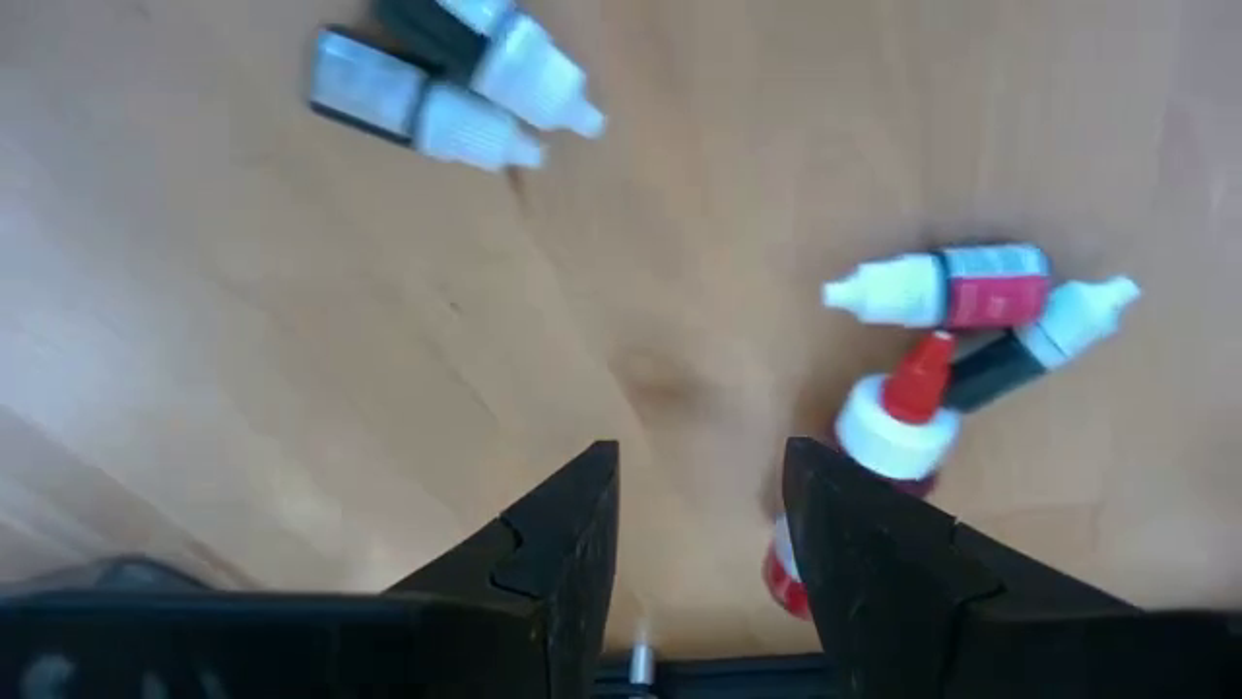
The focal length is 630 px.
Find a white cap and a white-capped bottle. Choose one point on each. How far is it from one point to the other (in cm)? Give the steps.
White cap: pixel (899, 449), depth ≈ 15.7 cm
White-capped bottle: pixel (1041, 346), depth ≈ 14.6 cm
Difference across the image ≈ 3.9 cm
Depth difference = 15.7 − 14.6 = 1.1 cm
Straight-line distance = √(difference across the image² + depth difference²) = √(3.9² + 1.1²) = 4.1 cm
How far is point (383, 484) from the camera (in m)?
0.243
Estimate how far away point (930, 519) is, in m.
0.073
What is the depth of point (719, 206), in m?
0.150
